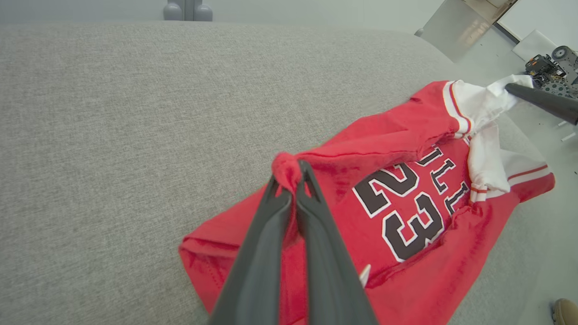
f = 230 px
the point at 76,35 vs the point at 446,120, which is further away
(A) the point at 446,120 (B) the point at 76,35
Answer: A
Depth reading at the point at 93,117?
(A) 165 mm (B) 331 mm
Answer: A
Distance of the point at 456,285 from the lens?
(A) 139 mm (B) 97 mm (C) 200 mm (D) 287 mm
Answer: C
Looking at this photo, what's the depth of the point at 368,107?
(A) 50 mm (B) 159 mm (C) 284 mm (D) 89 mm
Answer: C
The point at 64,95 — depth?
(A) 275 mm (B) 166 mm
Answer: B
